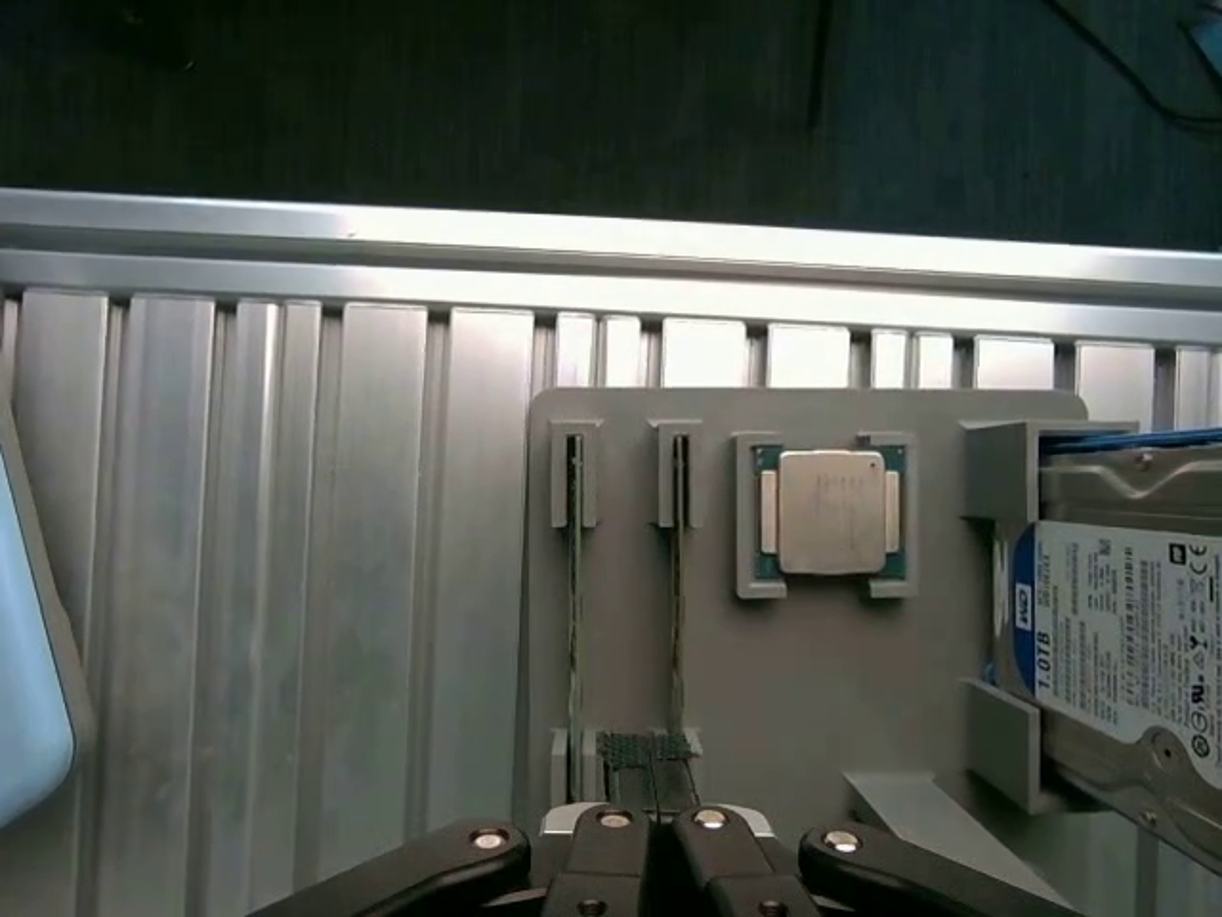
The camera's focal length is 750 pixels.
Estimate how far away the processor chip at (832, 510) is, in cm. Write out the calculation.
Physical span ≈ 4.3 cm
Edge pixels: (832, 451), (832, 574)
Span in the image = 574 − 451 = 123 px
Distance = focal length × physical span ÷ span in the image = 750 × 4.3 ÷ 123 = 26.2 cm
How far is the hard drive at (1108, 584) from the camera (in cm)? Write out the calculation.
Physical span ≈ 10.6 cm
Edge pixels: (1108, 438), (1108, 805)
Span in the image = 805 − 438 = 367 px
Distance = focal length × physical span ÷ span in the image = 750 × 10.6 ÷ 367 = 21.7 cm
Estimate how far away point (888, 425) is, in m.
0.278
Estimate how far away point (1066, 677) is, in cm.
22.9
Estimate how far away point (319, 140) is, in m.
1.104
